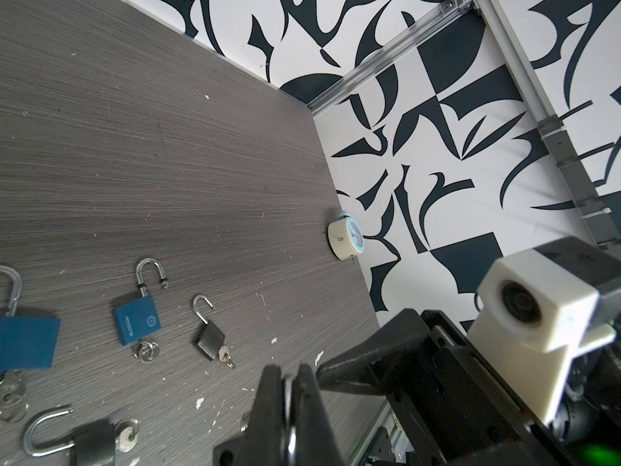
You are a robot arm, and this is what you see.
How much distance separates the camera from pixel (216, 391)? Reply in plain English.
From the lens, pixel (216, 391) is about 12.7 inches away.
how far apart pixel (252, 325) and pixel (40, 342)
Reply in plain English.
The straight-line distance between pixel (252, 325) and pixel (40, 342) is 9.3 inches.
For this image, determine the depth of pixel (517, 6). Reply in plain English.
Looking through the camera, pixel (517, 6) is about 24.2 inches away.
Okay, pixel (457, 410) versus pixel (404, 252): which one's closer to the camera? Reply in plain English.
In the comparison between pixel (457, 410) and pixel (404, 252), the closer to the camera is pixel (457, 410).
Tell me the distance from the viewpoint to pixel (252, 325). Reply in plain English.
The camera is separated from pixel (252, 325) by 15.6 inches.
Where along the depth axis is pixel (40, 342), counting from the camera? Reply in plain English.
Pixel (40, 342) has a depth from the camera of 7.9 inches.
